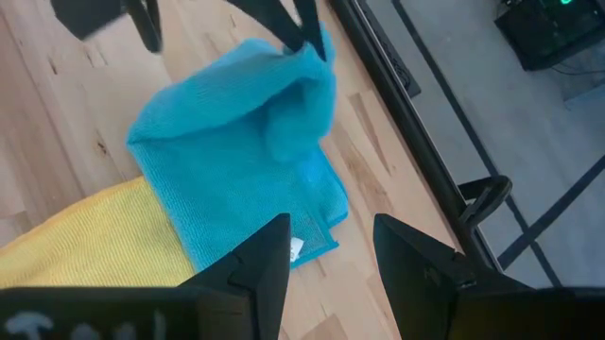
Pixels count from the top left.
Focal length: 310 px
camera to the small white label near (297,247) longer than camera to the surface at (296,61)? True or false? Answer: True
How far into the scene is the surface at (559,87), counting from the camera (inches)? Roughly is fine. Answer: ~91 inches
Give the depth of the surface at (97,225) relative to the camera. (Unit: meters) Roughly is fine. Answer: ~0.22 meters
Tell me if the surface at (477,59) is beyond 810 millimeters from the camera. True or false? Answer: True
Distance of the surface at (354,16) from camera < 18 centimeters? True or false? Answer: False
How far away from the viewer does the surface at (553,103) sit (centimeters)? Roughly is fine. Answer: ~221 centimeters
